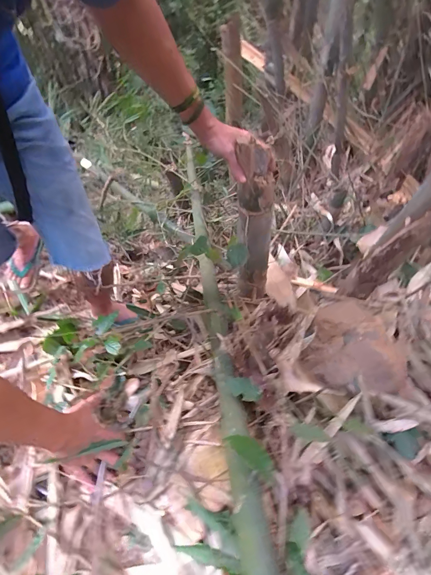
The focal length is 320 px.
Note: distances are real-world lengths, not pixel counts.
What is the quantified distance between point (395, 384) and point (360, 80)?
6.572 ft

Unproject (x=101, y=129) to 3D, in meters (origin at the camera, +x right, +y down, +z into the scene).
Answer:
(-0.645, -0.893, 1.795)

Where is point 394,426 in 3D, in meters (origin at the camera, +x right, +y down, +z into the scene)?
(0.405, 0.313, 0.719)

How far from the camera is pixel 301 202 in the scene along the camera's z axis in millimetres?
1417

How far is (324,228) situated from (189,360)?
32.37 inches

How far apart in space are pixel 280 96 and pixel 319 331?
137.4 cm

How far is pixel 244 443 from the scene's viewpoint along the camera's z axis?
535 millimetres

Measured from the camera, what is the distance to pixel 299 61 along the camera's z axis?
5.245 feet

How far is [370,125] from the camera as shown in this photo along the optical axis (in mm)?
1742

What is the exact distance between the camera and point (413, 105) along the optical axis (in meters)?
1.294

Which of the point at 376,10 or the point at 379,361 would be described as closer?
the point at 379,361

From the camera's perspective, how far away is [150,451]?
60.6cm

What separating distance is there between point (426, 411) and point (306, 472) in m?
0.363

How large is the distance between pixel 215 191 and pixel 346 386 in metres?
1.588

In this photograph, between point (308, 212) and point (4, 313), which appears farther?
point (308, 212)

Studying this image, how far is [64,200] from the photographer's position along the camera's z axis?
23.80 inches

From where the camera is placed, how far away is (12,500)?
1.745 ft

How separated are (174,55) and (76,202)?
12.36 inches

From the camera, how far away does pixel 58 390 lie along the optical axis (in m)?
0.765

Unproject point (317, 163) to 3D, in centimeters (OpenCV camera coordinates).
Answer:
(47.3, -57.4, 147.5)

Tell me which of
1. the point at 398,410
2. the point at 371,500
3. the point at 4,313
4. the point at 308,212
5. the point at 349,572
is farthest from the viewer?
the point at 308,212

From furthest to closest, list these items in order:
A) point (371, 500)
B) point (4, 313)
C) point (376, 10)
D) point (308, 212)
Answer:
point (376, 10) > point (308, 212) > point (4, 313) > point (371, 500)

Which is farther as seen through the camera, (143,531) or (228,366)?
(228,366)
